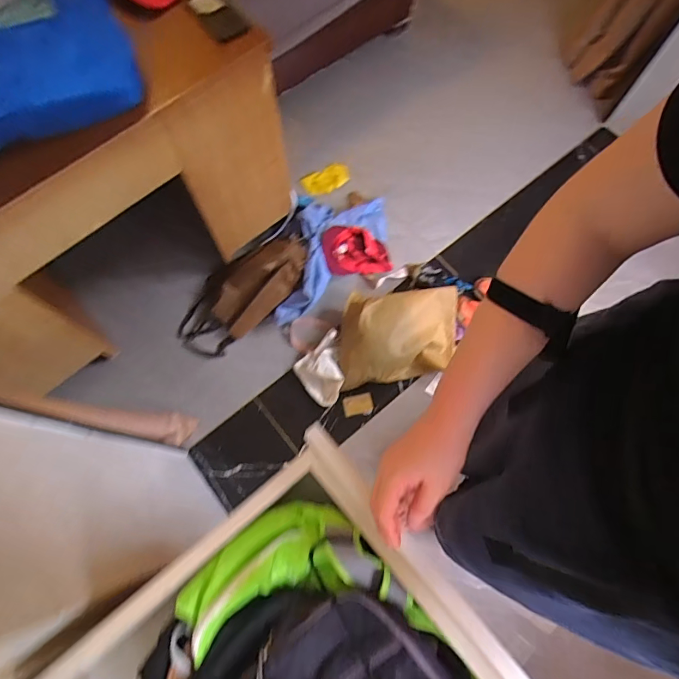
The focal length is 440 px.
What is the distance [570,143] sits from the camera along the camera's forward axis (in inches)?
77.96

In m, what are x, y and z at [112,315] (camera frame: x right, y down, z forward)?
(-0.728, -0.078, 1.397)

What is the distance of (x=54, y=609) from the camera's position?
0.44 m

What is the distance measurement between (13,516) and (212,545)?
0.22 metres

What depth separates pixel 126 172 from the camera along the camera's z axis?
980 mm

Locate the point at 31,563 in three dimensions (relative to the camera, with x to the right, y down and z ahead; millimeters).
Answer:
(-323, 235, 457)

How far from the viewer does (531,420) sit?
0.51 meters

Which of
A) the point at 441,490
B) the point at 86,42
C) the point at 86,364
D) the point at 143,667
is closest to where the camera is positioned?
the point at 441,490

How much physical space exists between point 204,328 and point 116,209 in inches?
20.16

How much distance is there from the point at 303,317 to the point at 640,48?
1.61 meters

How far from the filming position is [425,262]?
1.62m

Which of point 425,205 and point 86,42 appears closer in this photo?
point 86,42

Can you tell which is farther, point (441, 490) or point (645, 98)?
point (645, 98)

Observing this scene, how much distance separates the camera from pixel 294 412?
1.38 m

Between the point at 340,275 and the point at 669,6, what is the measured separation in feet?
4.69

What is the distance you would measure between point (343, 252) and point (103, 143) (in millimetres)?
817

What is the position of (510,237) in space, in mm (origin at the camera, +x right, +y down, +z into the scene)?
(622, -372, 1586)

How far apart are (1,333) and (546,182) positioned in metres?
1.80

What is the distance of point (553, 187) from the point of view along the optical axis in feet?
5.43

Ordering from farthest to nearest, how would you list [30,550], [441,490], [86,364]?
[86,364] > [30,550] > [441,490]

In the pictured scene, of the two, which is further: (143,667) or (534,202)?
(534,202)

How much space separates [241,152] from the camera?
1163 millimetres

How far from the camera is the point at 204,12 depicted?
0.97 meters
